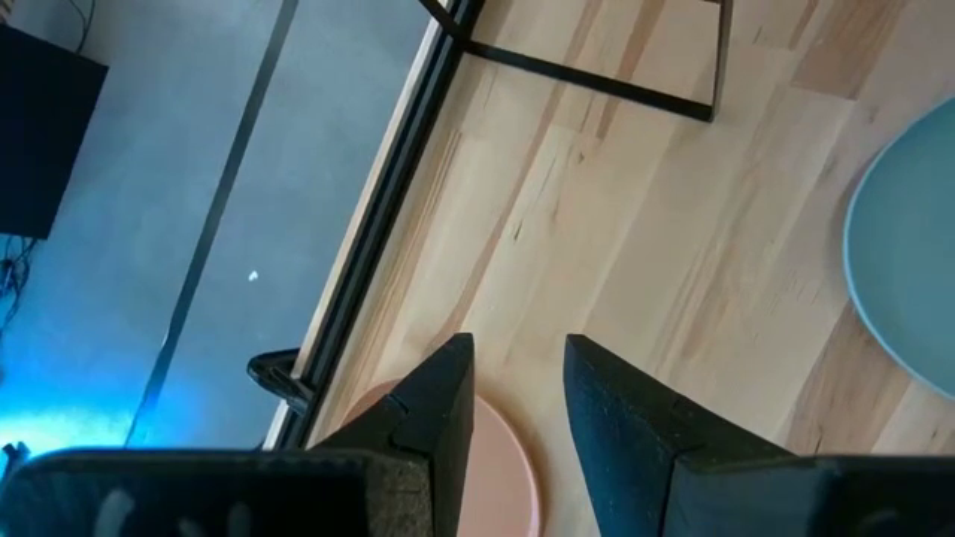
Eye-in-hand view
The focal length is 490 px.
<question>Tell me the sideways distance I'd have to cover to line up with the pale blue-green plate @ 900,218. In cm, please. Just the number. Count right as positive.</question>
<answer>23.1</answer>
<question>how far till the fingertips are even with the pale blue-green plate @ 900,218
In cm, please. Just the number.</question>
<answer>17.3</answer>
